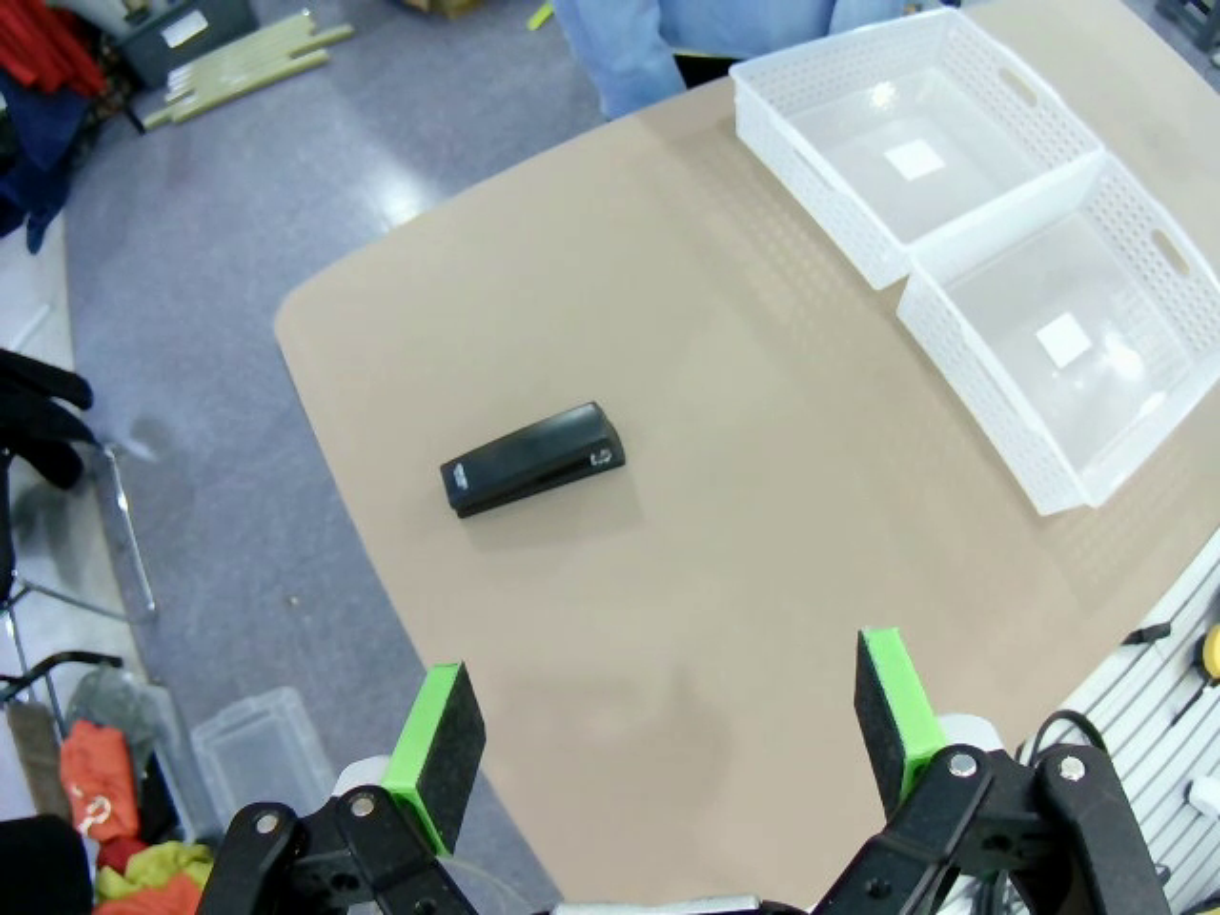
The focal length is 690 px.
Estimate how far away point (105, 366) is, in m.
1.589
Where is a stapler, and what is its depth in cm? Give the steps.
Position in the image: (536, 460)
Opposite edges: (445, 487), (615, 431)
Size in the image = √((615 − 445)² + (487 − 431)²) = 179 px
Actual size ≈ 11.5 cm
Distance from the camera = focal length × actual size ÷ size in the image = 690 × 11.5 ÷ 179 = 44.3 cm
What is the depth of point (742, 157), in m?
0.549
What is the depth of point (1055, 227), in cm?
51.9
